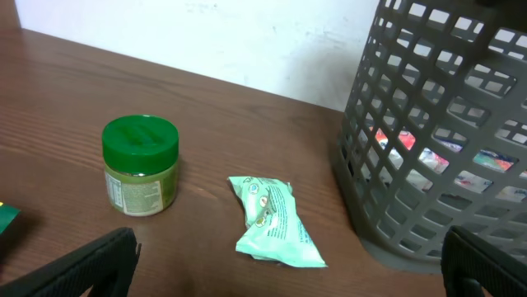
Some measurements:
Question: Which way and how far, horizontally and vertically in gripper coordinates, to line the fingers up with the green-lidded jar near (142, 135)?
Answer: left: 11.3 cm / down: 2.4 cm

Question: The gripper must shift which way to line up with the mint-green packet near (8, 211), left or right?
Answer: left

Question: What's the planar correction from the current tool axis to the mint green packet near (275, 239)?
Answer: right: 0.9 cm / down: 10.7 cm

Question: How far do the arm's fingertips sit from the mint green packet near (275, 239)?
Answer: about 15.3 cm

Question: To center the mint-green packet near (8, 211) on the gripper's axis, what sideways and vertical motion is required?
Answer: left: 19.1 cm / down: 5.6 cm

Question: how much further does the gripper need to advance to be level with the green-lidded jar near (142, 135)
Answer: about 15.4 cm

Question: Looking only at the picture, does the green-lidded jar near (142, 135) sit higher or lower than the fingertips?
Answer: higher

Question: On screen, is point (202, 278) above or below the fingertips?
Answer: below

